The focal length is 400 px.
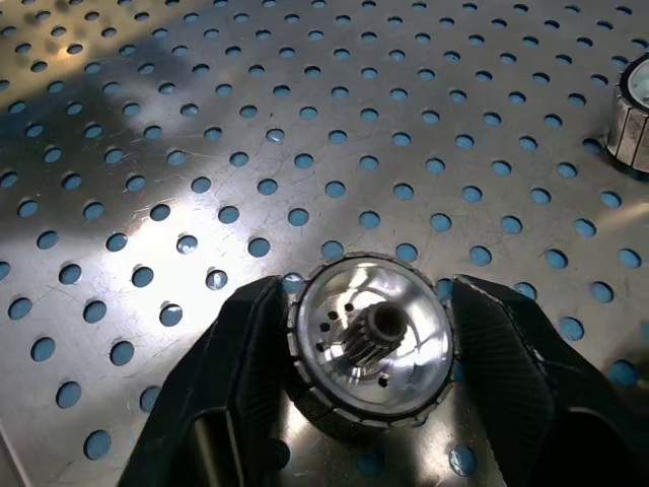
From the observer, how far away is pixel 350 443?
92mm

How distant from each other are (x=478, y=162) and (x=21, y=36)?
0.189 metres

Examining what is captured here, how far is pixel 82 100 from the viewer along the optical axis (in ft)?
0.477

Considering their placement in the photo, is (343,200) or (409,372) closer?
(409,372)

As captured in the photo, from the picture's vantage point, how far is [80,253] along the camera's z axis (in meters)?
0.114

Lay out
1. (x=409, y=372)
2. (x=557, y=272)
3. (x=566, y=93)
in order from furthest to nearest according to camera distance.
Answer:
(x=566, y=93) > (x=557, y=272) > (x=409, y=372)

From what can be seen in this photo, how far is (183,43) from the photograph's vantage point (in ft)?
0.517

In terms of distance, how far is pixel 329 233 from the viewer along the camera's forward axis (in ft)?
0.382

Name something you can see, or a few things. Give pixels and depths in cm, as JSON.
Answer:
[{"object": "metal roller", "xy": [369, 340], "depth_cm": 8.2}]

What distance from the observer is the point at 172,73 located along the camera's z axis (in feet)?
0.490

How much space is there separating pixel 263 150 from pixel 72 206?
62mm

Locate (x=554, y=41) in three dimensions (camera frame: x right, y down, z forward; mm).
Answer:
(92, -82, 156)

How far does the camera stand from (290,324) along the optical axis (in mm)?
90

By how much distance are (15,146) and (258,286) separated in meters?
0.108

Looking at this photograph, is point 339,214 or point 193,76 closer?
point 339,214

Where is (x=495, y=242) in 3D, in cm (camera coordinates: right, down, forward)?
(5.0, -0.1, 11.5)

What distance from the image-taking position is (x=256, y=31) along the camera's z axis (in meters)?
0.161

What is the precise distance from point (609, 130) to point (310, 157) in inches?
4.03
